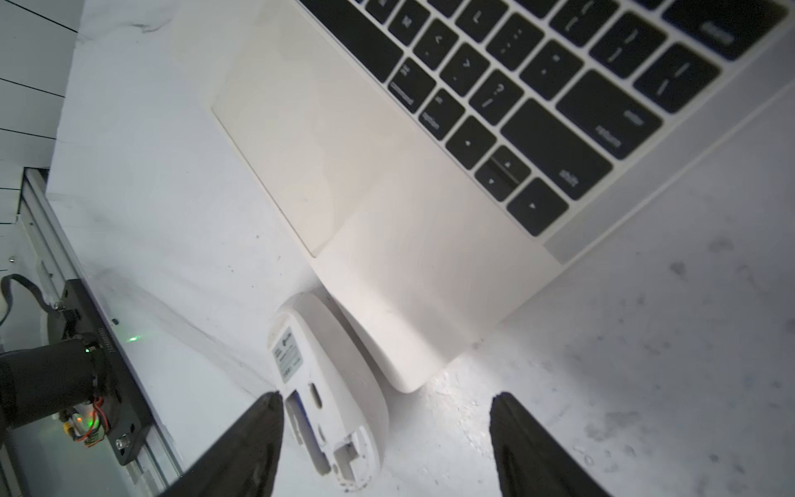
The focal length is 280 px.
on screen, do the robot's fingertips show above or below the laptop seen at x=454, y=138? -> below
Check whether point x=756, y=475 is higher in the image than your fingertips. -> no
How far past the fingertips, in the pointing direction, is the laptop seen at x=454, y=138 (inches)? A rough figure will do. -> 3
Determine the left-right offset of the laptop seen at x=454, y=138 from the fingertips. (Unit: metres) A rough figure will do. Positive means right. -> 0.03
